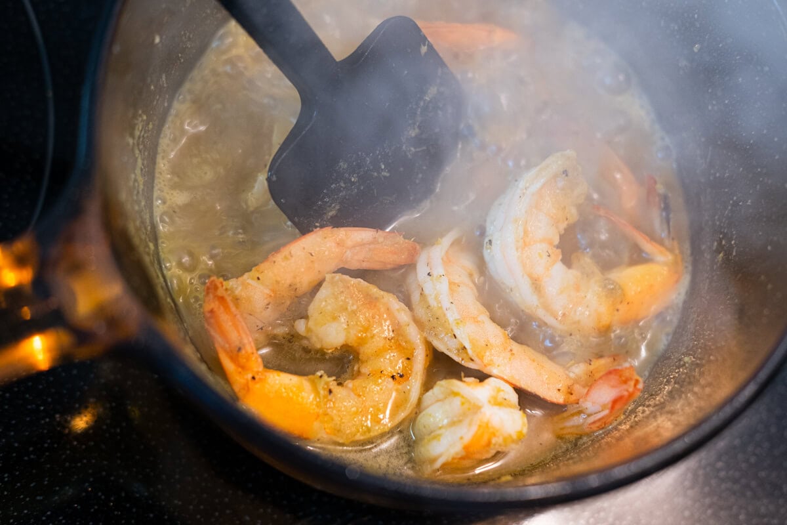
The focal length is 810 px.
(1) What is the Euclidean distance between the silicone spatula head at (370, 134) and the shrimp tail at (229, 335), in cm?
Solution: 7.4 centimeters
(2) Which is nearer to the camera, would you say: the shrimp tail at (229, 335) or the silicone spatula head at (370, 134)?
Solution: the shrimp tail
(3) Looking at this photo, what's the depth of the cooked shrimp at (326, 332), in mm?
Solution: 203 millimeters
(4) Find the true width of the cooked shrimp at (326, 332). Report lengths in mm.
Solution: 57 millimeters
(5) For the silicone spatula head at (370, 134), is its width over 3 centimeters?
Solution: yep
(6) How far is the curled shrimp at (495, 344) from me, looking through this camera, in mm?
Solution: 207 millimeters
